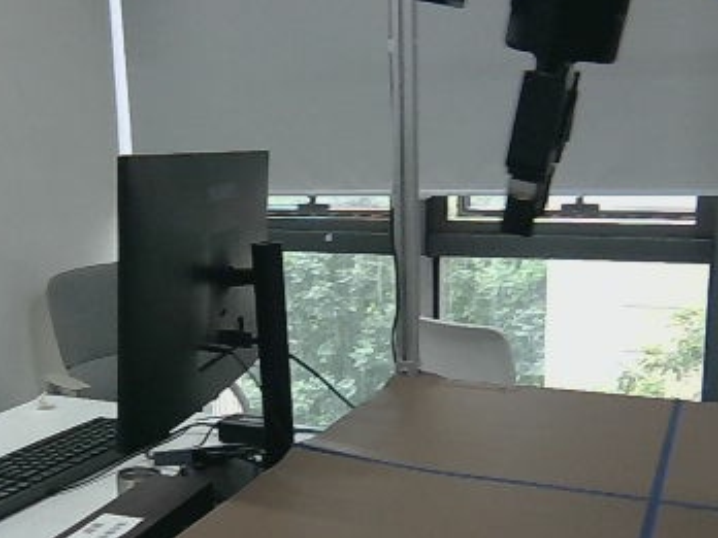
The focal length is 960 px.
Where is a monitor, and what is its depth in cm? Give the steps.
Location: (203, 301)
Opposite edges: (205, 153), (205, 405)
Size in pixels = 405 - 153 = 252 px
Physical size ~ 30.8 cm
Distance = focal length * physical size / size in pixels = 960 * 30.8 / 252 = 117.3 cm
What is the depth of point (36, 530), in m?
1.145
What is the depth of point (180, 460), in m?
1.262
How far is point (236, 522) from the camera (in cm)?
92.3
